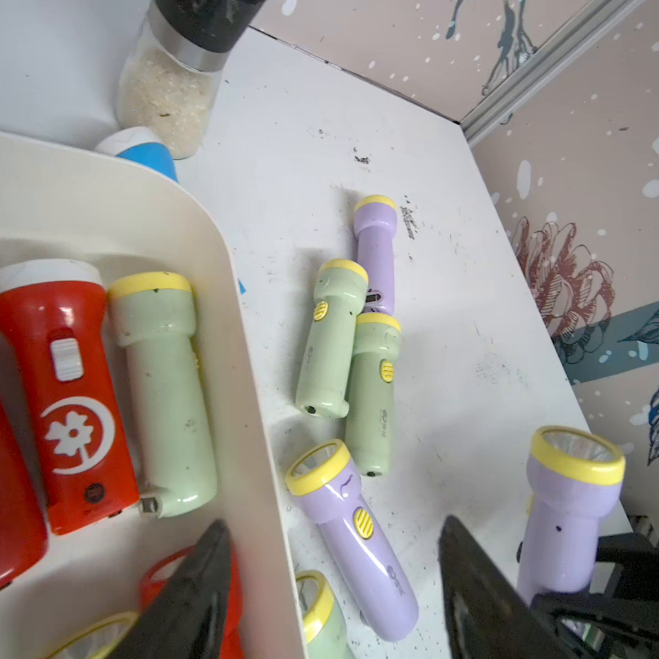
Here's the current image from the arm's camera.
Prompt: If air were blown at the pale green torch near (150,298) from the outside inward toward the photo's middle, which way would the pale green torch near (150,298) be pushed, left or right?
Response: right

Prompt: Sorting the lilac flashlight near (322,476) and the red flashlight near (44,296) by pixel row counted from the top, largest first, which ends up first in the list: the lilac flashlight near (322,476) or the red flashlight near (44,296)?
Response: the lilac flashlight

Prompt: Which side of the lilac flashlight near (322,476), left or right from the camera's view, can a gripper come in from sideways with no risk of bumping the red flashlight near (44,296)?
Response: right

Prompt: If a marble started at the pale green torch near (150,298) and rolled straight toward the left edge of the photo, would it cross the photo's centre line?
Response: no

Prompt: Would a block dropped immediately to the image-left of the red flashlight near (44,296) crowd the space between the red flashlight near (44,296) and the lilac flashlight near (322,476)?
Response: no

